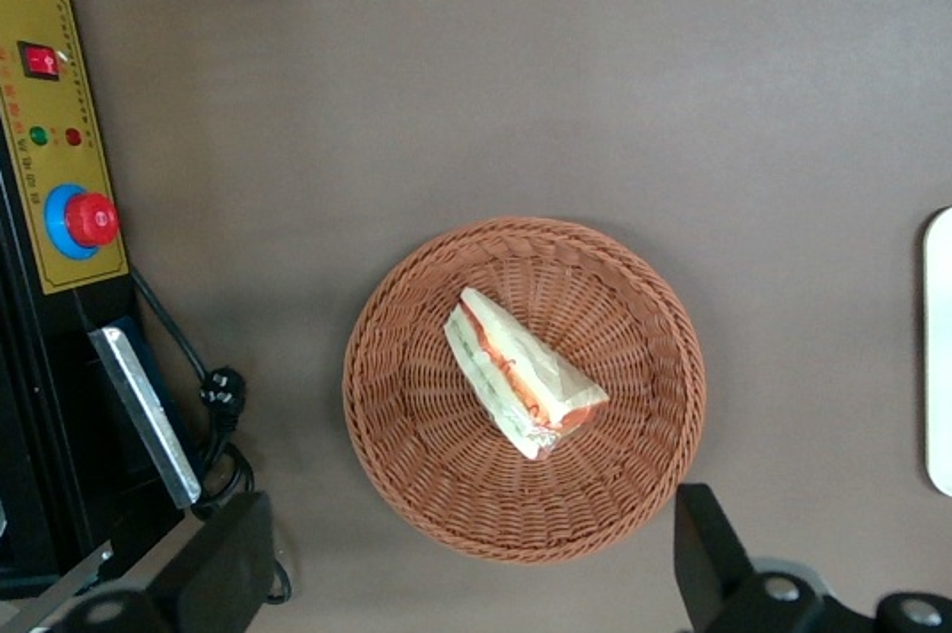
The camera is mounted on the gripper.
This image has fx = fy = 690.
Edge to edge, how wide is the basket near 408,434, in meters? ~0.293 m.
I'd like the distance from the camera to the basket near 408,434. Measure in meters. ~0.600 m.
